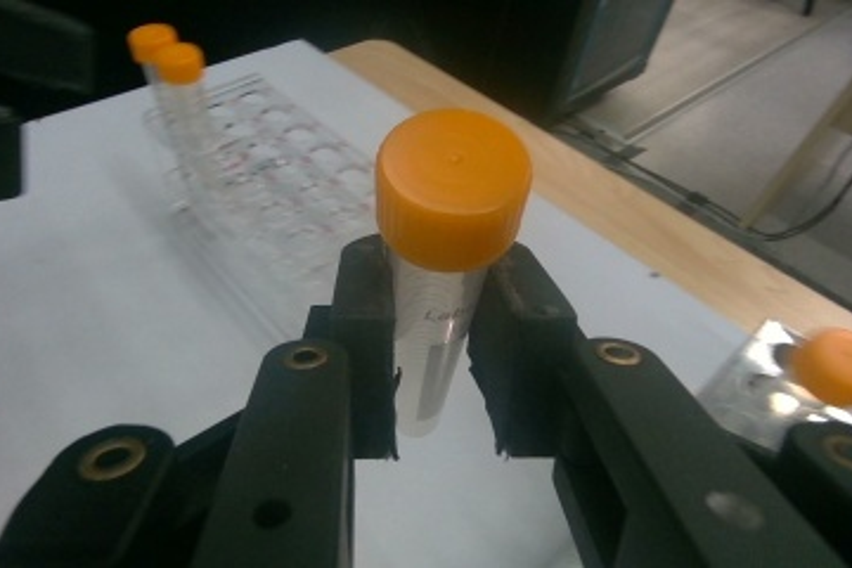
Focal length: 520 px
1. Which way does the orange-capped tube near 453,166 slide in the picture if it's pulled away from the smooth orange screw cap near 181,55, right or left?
right
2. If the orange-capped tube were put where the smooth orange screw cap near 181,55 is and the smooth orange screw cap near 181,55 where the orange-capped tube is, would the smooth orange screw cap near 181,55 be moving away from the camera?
no
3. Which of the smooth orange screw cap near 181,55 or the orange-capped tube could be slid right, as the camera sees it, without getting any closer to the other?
the orange-capped tube
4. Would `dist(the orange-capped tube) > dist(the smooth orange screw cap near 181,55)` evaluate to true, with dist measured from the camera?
no
